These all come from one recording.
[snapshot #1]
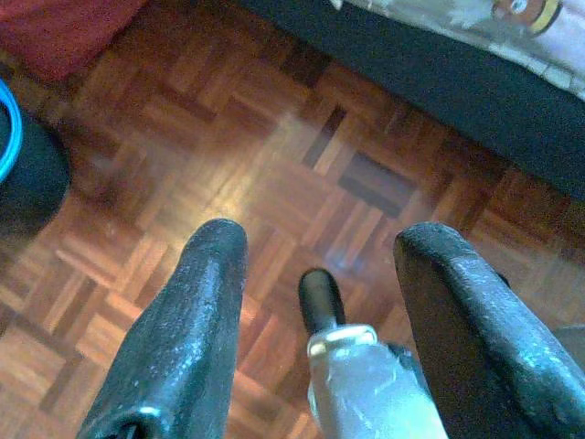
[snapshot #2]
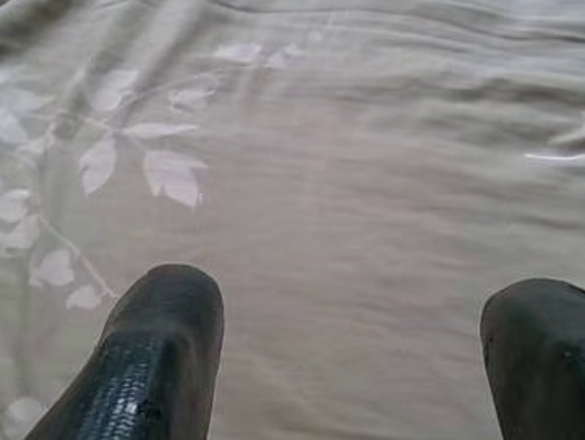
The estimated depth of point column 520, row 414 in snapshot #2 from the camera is 8.6 cm.
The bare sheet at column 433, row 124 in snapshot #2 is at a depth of 38.7 cm.
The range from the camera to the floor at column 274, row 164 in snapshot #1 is 70.1 cm.
